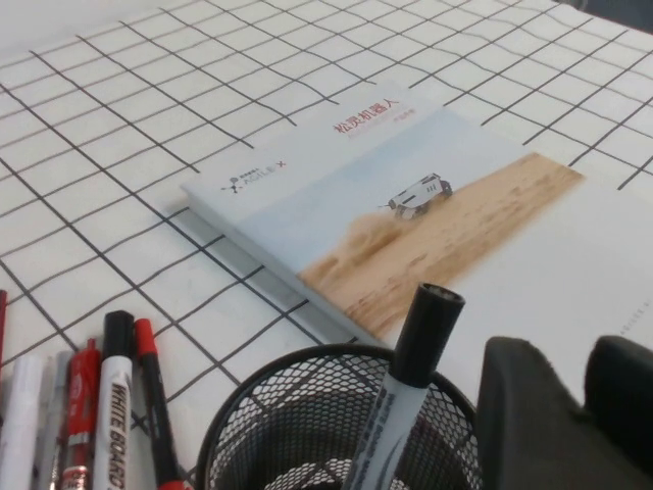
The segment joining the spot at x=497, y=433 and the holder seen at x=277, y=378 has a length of 14.3 centimetres.
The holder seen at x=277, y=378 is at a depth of 23.2 centimetres.
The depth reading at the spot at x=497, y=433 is 9.7 centimetres.
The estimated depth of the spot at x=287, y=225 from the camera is 38.1 centimetres.
